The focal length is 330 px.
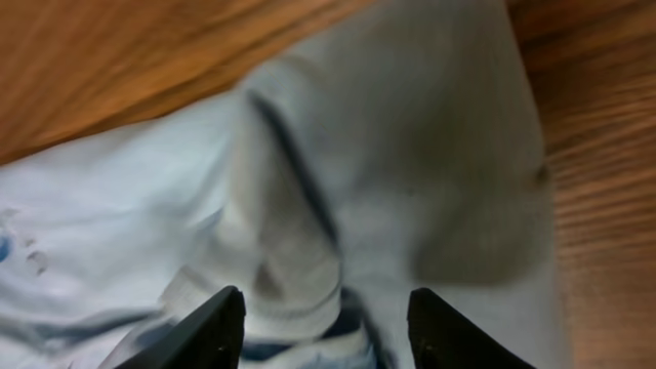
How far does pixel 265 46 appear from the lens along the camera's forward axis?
10.9 cm

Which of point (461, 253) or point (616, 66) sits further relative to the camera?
point (461, 253)

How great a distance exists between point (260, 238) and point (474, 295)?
0.08m

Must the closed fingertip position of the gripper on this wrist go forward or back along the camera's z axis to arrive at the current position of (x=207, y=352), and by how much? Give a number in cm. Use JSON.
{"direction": "back", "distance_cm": 2.5}

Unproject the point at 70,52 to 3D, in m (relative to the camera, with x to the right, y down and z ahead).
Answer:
(-0.105, -0.054, 0.136)

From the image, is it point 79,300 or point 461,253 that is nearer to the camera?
point 461,253

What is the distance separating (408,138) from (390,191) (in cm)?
1.9

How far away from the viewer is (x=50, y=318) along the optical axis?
0.23 m

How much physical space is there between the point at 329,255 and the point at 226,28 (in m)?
0.09

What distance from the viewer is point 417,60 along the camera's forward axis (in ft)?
0.31

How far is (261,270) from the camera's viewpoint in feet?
0.43

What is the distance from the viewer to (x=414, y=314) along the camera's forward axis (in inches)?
3.55

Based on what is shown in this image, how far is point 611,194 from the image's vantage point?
9.7cm

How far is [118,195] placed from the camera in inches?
6.05

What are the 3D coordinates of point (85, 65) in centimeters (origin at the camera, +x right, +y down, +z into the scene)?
(-9.9, -4.9, 13.6)

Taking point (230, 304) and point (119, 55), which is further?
point (119, 55)

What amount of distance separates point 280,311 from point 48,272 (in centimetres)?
17.1

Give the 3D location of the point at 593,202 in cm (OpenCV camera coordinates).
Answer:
(8.1, 0.6, 9.9)

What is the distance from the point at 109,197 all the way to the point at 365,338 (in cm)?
13.3

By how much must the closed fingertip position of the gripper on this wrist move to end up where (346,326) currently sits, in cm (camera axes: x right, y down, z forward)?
(0.9, 2.4, 4.1)

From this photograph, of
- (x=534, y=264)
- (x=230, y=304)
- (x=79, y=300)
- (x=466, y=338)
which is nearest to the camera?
(x=466, y=338)

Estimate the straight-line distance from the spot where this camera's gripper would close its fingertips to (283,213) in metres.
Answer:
0.04

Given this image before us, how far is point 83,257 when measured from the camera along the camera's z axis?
0.620ft

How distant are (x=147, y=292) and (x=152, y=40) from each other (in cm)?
13.2

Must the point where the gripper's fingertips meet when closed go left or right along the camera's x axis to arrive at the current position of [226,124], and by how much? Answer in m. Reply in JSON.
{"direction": "left", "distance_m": 0.036}

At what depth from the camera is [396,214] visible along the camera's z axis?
0.377 feet

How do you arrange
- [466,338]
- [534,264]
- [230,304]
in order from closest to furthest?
[466,338]
[230,304]
[534,264]
